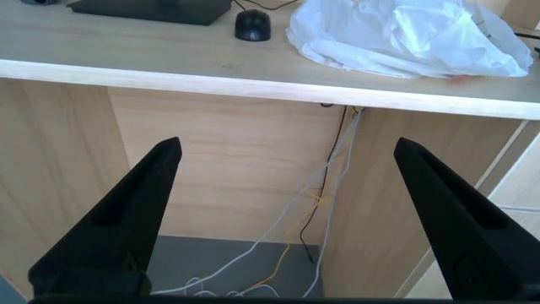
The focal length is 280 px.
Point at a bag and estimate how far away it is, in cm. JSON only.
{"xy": [405, 34], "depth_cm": 23.8}
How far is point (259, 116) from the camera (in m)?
0.81
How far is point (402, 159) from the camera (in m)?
0.13
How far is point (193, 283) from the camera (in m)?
1.03
